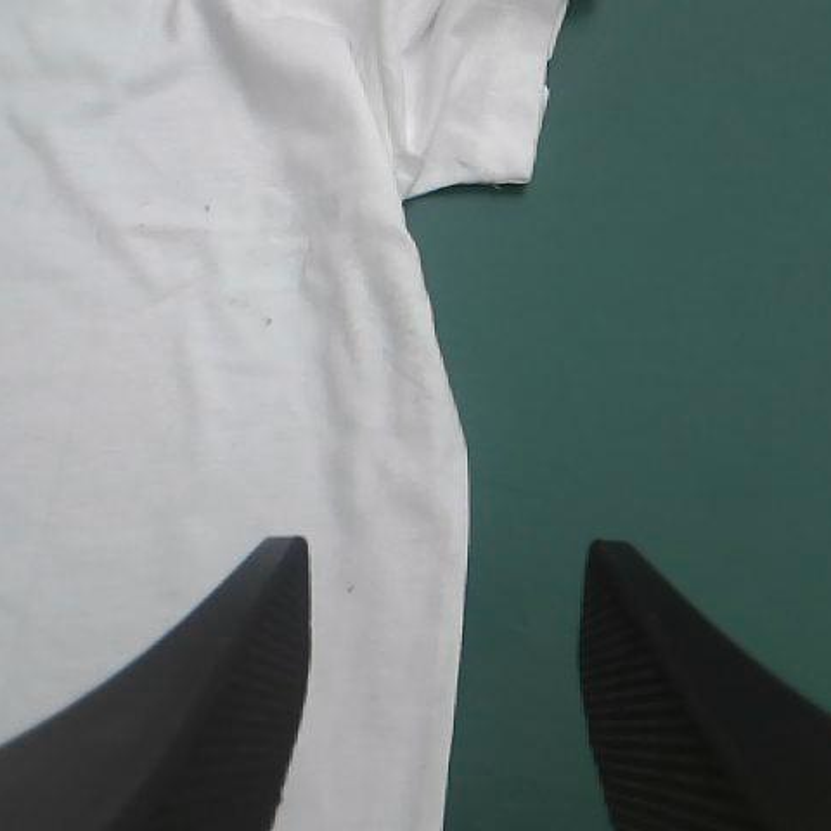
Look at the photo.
Question: Along the approach direction, how far is the bare teal-green desk cover at <719, 333> past the fingertips? [m] A rough figure will do. Answer in JSON.
Answer: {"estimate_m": 0.24}

Question: Along the approach direction, how far is the T-shirt at <165, 362> past the fingertips? [m] A rough figure will do. Answer in JSON.
Answer: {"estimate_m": 0.21}

Question: aim check on the T-shirt at <165, 362>, tolerance 0.05 metres
Answer in JSON.
Answer: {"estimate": false}

Question: Find the left/right offset of the bare teal-green desk cover at <719, 333> relative to the tips of the gripper. [m] A rough figure will do. Answer in JSON. Positive means left.
Answer: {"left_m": -0.12}

